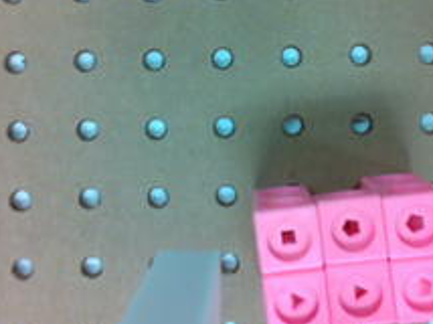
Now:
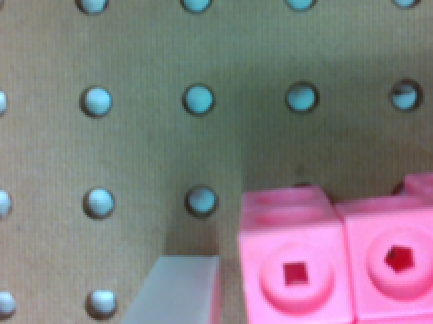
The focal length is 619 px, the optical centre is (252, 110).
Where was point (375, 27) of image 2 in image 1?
[341, 78]
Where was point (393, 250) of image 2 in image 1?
[347, 222]
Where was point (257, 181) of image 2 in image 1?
[264, 181]
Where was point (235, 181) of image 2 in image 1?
[249, 181]
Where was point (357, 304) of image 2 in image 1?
[325, 255]
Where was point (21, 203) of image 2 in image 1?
[106, 197]
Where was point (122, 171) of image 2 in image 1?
[173, 175]
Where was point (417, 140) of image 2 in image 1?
[370, 153]
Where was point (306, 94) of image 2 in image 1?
[296, 122]
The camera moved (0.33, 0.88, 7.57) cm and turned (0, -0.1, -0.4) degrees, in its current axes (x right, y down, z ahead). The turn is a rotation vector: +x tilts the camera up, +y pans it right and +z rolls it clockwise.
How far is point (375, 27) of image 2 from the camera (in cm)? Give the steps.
In image 1: (341, 78)
Lens distortion: small
With the camera's turn undone = (341, 78) rotated by (0, 0.1, 0.4) degrees = (342, 79)
Parallax in y = 79 - 27 = 52 px
Pixels from centre = 79 - 110 = -31 px
Depth = (focal length * move down - pixels from centre * move ahead) / parallax = (619 * 0.88 - (-31) * 7.57) / 52 = (544.72 - (-234.67)) / 52 = 779.39 / 52 = 15.0 cm
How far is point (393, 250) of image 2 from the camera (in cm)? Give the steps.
In image 1: (347, 222)
Lens distortion: small
With the camera's turn undone = (347, 222) rotated by (0, 0.1, 0.4) degrees = (347, 223)
Parallax in x = 347 - 393 = -46 px
Pixels from centre = 347 - 252 = 95 px
Depth = (focal length * move right - pixels from centre * move ahead) / parallax = (619 * 0.33 - 95 * 7.57) / (-46) = (204.27 - 719.15) / (-46) = -514.88 / (-46) = 11.2 cm
